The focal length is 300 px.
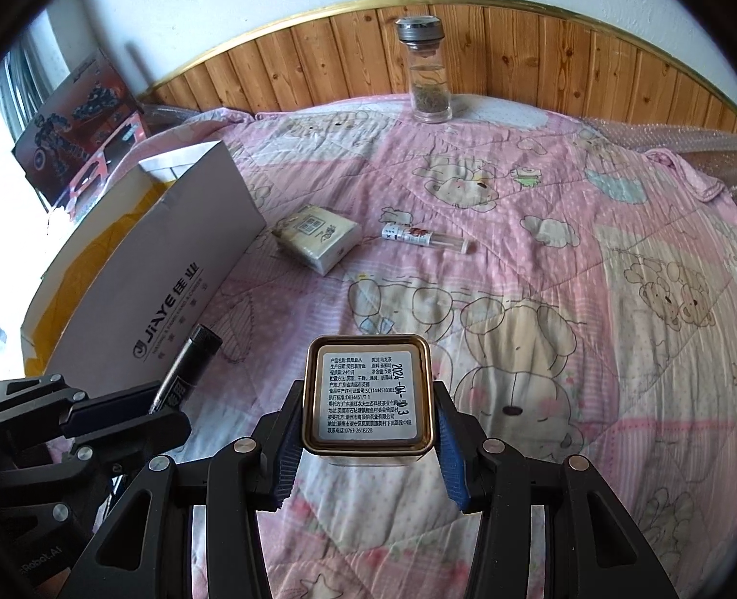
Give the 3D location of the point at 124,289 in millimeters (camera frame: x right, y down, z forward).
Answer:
(-200, -11, 184)

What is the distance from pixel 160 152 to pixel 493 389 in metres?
0.791

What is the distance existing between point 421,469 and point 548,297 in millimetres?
169

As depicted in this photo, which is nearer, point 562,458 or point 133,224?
point 562,458

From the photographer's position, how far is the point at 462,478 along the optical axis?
6.7cm

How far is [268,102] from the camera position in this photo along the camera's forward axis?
0.576 m

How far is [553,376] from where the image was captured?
0.594ft

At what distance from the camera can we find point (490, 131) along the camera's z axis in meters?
0.387

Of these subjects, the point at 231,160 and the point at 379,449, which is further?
the point at 231,160

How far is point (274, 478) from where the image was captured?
0.067 m

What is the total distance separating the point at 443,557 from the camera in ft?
0.422

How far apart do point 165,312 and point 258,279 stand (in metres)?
0.101

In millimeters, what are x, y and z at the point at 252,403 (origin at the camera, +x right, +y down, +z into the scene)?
(-92, 81, 213)

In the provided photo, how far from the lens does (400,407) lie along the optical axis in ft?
0.328

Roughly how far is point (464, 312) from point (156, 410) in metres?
0.212

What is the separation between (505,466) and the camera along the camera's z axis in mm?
66

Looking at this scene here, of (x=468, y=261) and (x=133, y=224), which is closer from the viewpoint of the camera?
(x=468, y=261)
